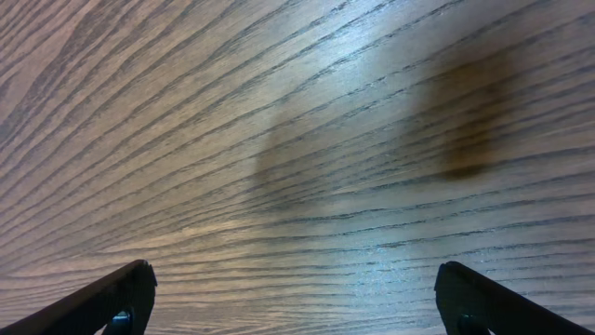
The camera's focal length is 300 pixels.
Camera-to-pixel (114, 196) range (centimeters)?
About 18.4 cm.
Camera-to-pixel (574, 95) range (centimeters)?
About 9.6 cm.
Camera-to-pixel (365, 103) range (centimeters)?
About 11.8 cm.
